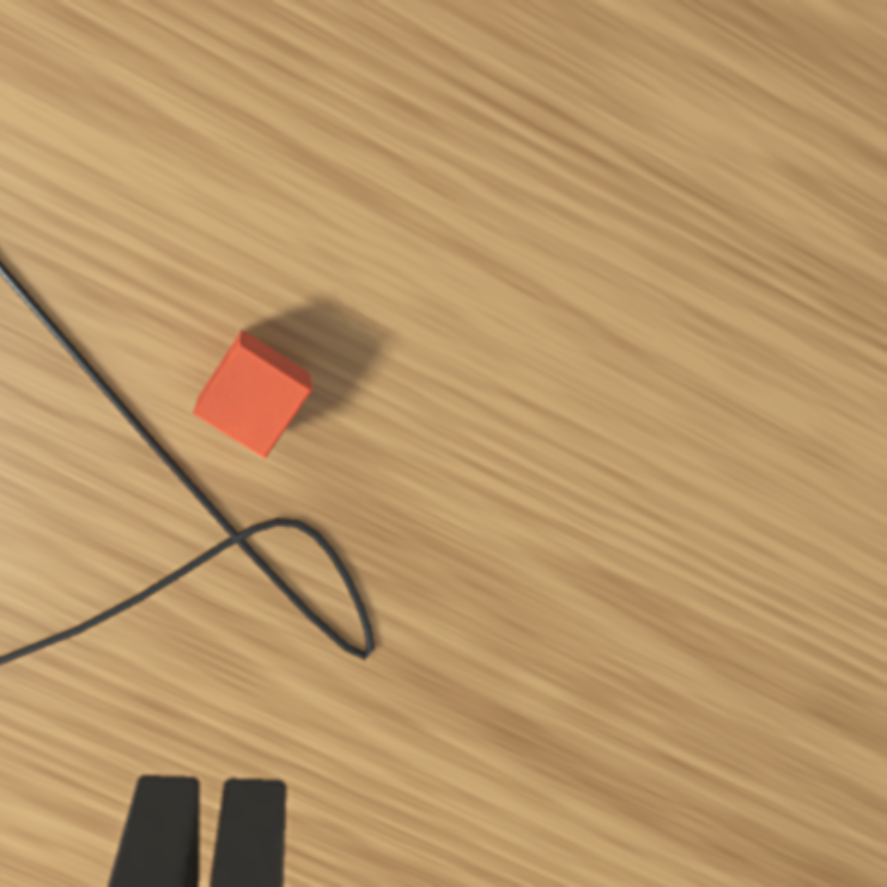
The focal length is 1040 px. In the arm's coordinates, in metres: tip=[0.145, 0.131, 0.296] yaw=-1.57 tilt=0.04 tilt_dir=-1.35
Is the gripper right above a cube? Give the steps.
Cube: at (254, 394)
Going straight down, the gripper lands at: (248, 410)
Gap right in the image ≈ 0.002 m
Gap up in the image ≈ 0.007 m
Image right, in the arm's axes = (cos(yaw), sin(yaw)) = (cos(-1.57), sin(-1.57)) = (0.001, -1.000)
Image up, in the arm's axes = (-sin(yaw), cos(yaw)) = (1.000, 0.001)
Move = gap right × image right + gap up × image up = 0.002 × (0.001, -1.000) + 0.007 × (1.000, 0.001) = (0.007, -0.002) m
Goal = tip + move = (0.145, 0.131) + (0.007, -0.002) = (0.152, 0.129) m
Distance to move = √(0.007² + (-0.002)²) = 0.007 m
Lined up (within 0.02 m)? 0.007 < 0.02, so yes
